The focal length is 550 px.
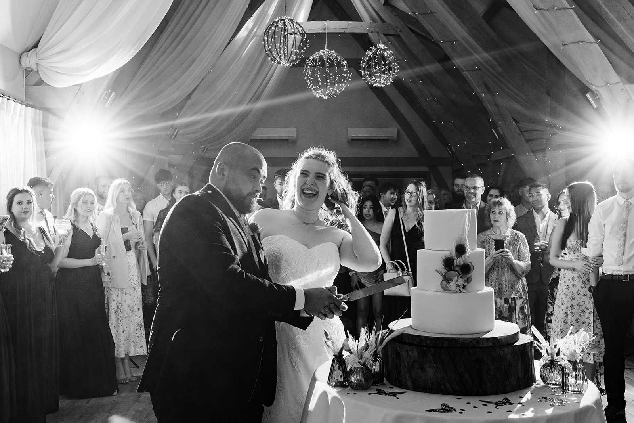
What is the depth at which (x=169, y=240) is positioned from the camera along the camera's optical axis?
5.55 ft

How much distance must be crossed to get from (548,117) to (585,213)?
7.43 ft

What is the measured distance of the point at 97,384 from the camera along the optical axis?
12.8 feet

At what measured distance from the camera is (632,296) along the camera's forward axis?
126 inches

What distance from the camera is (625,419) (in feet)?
10.4

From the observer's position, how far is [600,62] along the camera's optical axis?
3.96 meters

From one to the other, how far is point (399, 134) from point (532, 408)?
11714 millimetres

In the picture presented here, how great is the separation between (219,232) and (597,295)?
2.64 m

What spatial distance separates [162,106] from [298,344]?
327 cm

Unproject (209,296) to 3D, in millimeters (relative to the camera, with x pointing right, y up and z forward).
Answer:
(-326, -258, 1667)

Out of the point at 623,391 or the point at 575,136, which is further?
the point at 575,136

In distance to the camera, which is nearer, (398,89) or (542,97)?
(542,97)

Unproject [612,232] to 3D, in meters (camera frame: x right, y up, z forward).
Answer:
(1.77, -0.13, 3.29)

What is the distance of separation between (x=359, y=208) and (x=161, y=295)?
3988mm

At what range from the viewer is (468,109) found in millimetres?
8453

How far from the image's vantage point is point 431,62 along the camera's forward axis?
8.43 m

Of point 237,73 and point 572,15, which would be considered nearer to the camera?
point 572,15

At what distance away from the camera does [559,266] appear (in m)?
3.69

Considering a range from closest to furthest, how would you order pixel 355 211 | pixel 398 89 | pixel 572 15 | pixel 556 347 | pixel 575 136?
1. pixel 556 347
2. pixel 355 211
3. pixel 572 15
4. pixel 575 136
5. pixel 398 89

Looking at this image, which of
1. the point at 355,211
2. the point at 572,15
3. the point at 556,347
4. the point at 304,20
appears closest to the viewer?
the point at 556,347

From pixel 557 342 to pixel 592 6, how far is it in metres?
2.65

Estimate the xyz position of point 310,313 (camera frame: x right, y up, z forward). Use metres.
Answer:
(-0.02, -0.33, 1.77)

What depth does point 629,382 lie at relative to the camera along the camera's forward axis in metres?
4.02
